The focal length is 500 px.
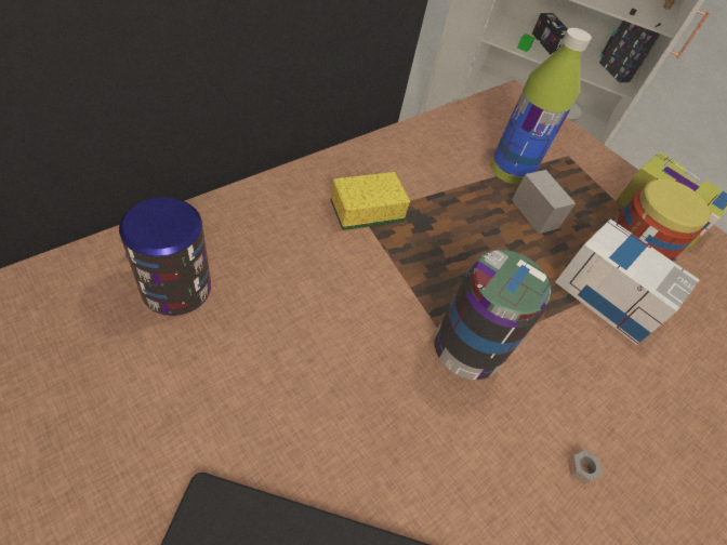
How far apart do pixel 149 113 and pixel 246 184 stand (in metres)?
0.28

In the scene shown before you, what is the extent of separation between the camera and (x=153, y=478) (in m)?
0.44

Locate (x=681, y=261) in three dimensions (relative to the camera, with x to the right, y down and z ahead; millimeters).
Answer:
(449, -16, 712)

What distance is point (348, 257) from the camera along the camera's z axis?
0.62 meters

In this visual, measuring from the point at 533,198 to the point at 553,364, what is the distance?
23.9 cm

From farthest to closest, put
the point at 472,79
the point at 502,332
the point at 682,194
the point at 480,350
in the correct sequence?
the point at 472,79
the point at 682,194
the point at 480,350
the point at 502,332

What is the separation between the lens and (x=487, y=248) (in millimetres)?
669

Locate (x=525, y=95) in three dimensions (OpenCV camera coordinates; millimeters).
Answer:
(215, -236, 670)

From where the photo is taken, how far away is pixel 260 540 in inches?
16.29

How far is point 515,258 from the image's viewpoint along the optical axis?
0.48 meters

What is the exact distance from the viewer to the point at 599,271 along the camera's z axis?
59.4cm

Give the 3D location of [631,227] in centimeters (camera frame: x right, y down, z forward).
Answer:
(33.9, -5.7, 63.8)

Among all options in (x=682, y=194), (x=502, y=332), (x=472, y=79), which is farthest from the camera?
(x=472, y=79)

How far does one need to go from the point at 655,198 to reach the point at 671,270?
9.4 cm

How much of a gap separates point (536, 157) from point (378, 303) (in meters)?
0.33

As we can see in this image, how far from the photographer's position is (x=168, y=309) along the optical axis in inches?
20.66

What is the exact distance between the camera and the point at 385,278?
613mm

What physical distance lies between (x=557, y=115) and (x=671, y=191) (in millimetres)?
170

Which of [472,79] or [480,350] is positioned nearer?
[480,350]

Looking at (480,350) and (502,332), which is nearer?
(502,332)

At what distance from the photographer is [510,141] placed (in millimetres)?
717

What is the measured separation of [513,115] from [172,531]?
0.64 metres
